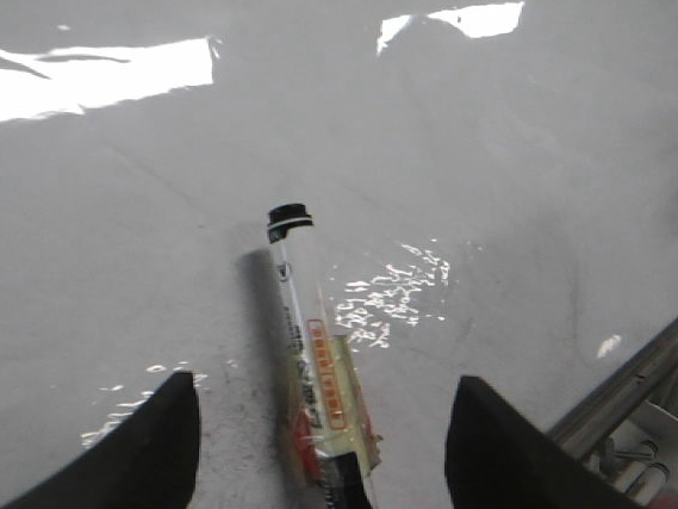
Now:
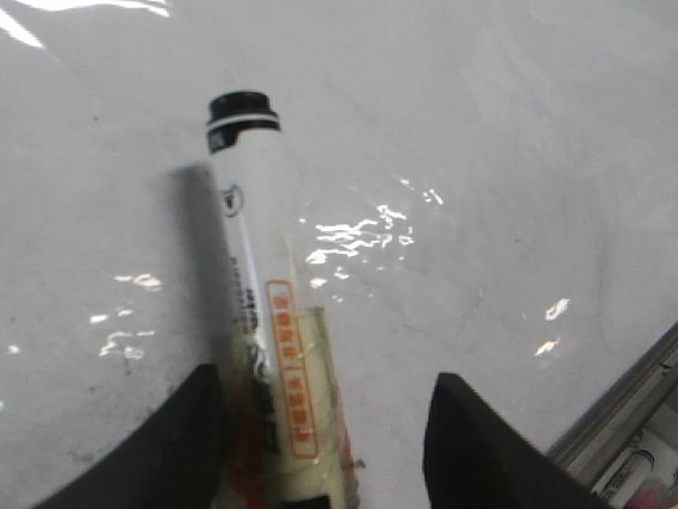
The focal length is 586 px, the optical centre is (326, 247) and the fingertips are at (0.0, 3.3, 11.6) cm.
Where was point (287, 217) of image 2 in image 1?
[319, 278]
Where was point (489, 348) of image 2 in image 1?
[479, 364]
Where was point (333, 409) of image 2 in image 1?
[354, 399]
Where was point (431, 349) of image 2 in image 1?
[432, 365]
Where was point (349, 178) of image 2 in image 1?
[363, 247]
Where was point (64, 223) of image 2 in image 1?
[187, 292]
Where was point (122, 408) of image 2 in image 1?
[225, 404]
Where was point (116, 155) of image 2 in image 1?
[213, 248]
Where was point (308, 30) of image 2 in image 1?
[328, 152]
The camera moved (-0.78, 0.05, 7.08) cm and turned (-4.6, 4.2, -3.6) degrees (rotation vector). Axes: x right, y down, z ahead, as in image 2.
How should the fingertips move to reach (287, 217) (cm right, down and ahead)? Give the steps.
Same point in image 1: (319, 278)
Lens distortion: small, but the point shifts too little to triangulate reliably
Depth ≈ 11.1 cm
Right of the camera = (x - centre x) * depth / focal length = (287 - 326) * 11.1 / 586 = -0.7 cm
Down from the camera = (y - centre y) * depth / focal length = (217 - 247) * 11.1 / 586 = -0.6 cm
Offset = (right, down, depth) - fingertips = (-0.7, -0.6, 11.1) - (0.0, 3.3, 11.6) = (-0.7, -3.9, -0.5) cm
If I closed now, would that point be between the fingertips? no
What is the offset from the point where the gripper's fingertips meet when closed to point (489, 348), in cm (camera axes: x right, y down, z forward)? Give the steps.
Same point in image 1: (479, 364)
Lens distortion: small
Corrected for the turn = (479, 364) rotated by (4.6, -4.2, 3.6) degrees = (426, 322)
Parallax in x = 426 - 489 = -63 px
Pixels from centre = 426 - 326 = 100 px
Depth = (focal length * move right - pixels from centre * move ahead) / parallax = (586 * (-0.78) - 100 * 7.08) / (-63) = (-457.08 - 708) / (-63) = -1165.08 / (-63) = 18.5 cm
Right of the camera = (x - centre x) * depth / focal length = (489 - 326) * 18.5 / 586 = 5.1 cm
Down from the camera = (y - centre y) * depth / focal length = (348 - 247) * 18.5 / 586 = 3.2 cm
Offset = (right, down, depth) - fingertips = (5.1, 3.2, 18.5) - (0.0, 3.3, 11.6) = (5.1, -0.1, 6.9) cm
If I closed now, would that point be between the fingertips? no
